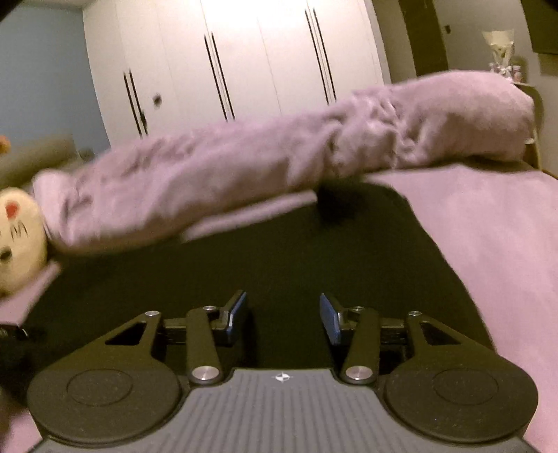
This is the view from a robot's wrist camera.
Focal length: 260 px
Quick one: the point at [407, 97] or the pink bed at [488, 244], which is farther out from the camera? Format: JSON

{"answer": "point at [407, 97]"}

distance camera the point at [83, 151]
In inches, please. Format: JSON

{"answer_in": 64.9}

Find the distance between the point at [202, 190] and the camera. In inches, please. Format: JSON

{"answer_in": 17.6}

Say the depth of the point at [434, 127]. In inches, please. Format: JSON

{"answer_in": 14.6}

